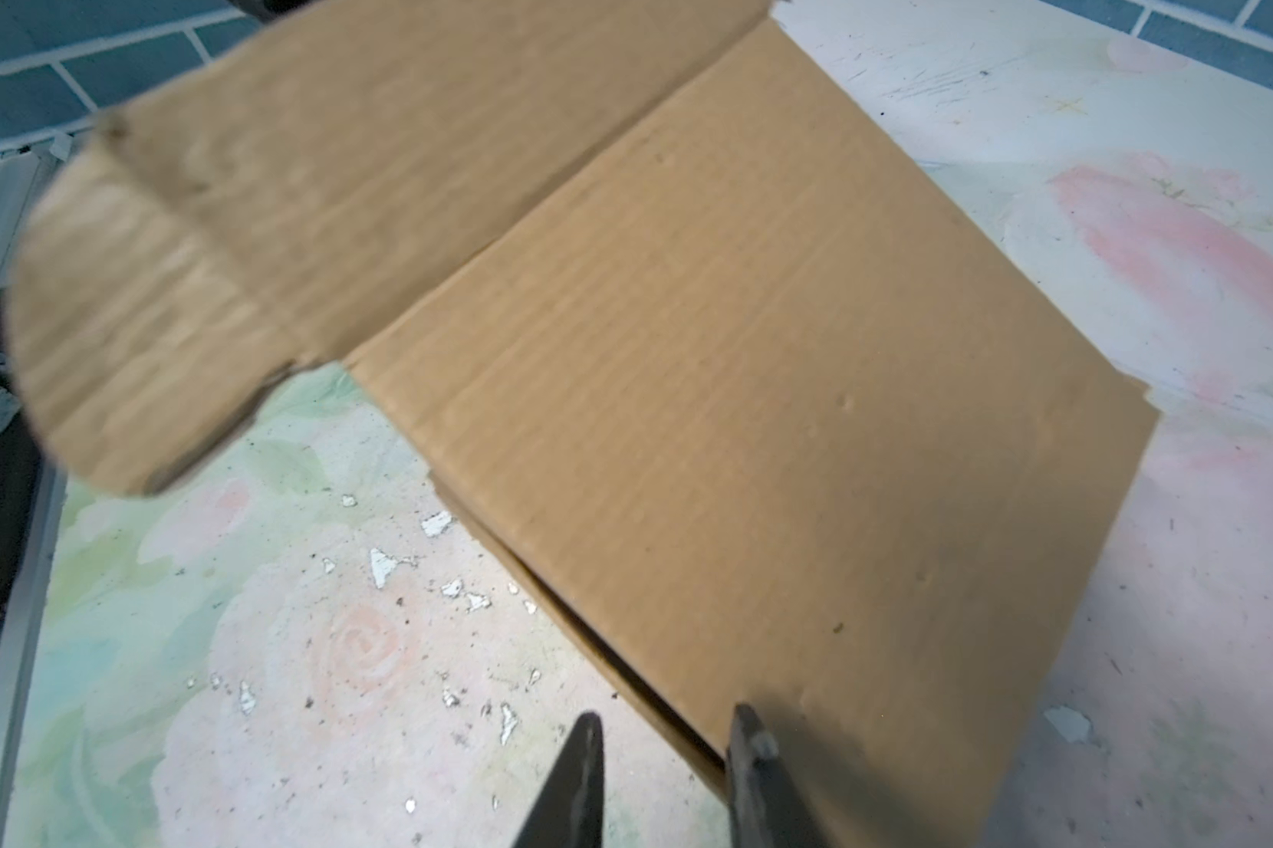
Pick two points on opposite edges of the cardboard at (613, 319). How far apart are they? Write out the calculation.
Physical span ≈ 21.0 cm
Opposite edges: (163, 88), (1092, 565)
Span in pixels = √((1092 - 163)² + (565 - 88)²) = 1044 px
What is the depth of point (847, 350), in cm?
13.3
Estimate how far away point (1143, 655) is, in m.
0.167
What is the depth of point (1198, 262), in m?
0.259
